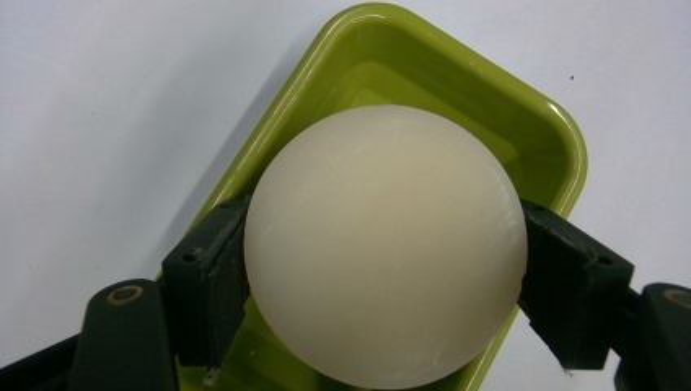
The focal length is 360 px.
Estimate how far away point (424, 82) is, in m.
0.122
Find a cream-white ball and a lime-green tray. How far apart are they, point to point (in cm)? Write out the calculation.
Cream-white ball: at (387, 253), depth: about 7.2 cm
Lime-green tray: at (382, 59), depth: about 12.1 cm
Offset across the image: about 5.9 cm
Depth offset = 12.1 - 7.2 = 4.9 cm
Distance = sqrt(offset across the image^2 + depth offset^2) = sqrt(5.9^2 + 4.9^2) = 7.7 cm
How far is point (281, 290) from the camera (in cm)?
7.6
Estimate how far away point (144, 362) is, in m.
0.051
